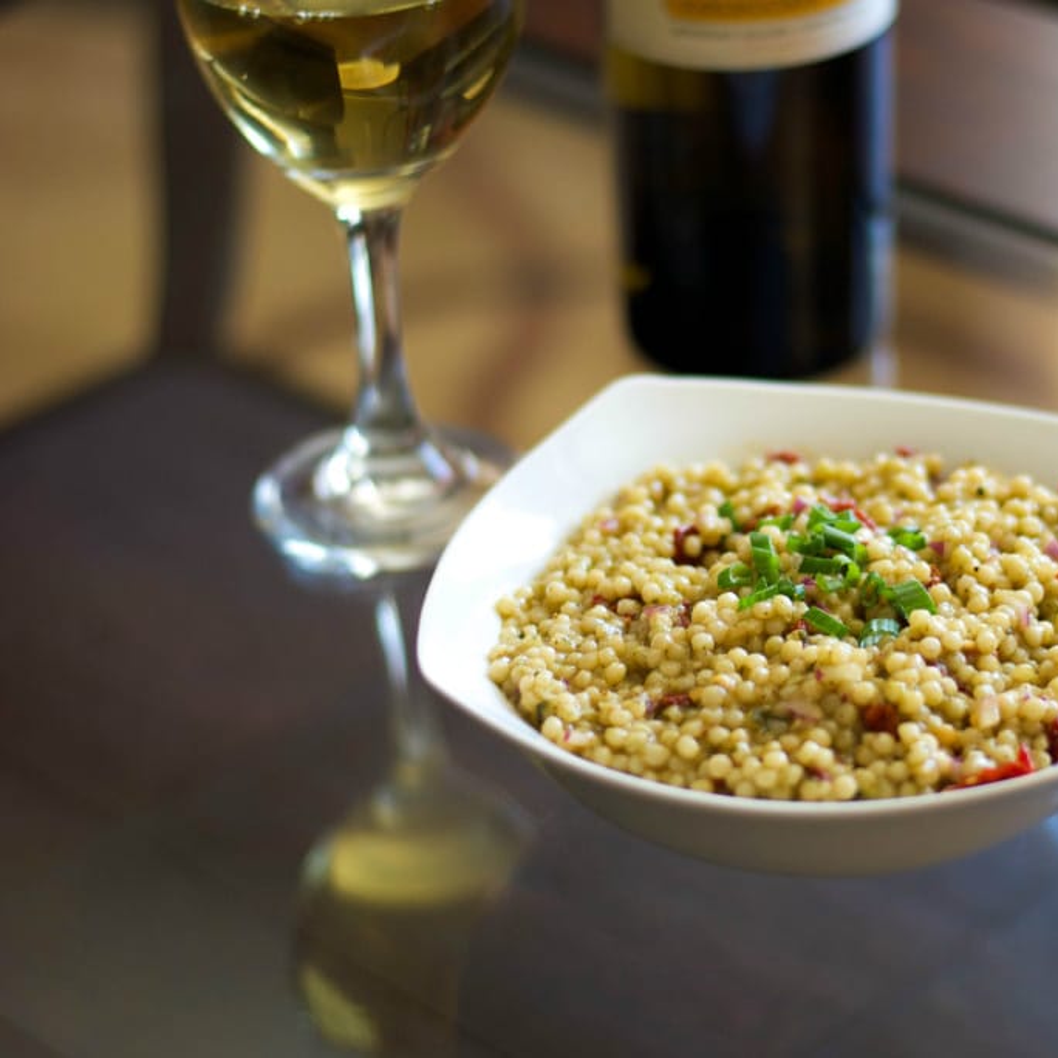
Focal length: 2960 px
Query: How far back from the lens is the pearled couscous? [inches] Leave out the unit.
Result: 26.3
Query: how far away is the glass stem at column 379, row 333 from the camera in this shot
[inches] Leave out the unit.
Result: 31.6
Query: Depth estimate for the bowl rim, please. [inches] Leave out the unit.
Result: 24.5
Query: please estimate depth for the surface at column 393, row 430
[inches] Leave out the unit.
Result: 32.1
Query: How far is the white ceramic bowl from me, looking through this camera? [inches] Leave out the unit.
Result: 30.0
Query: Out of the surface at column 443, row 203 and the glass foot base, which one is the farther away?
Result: surface at column 443, row 203
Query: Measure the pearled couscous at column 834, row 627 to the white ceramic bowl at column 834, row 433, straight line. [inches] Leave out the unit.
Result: 4.1
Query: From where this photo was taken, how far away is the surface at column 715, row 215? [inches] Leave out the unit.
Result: 33.0
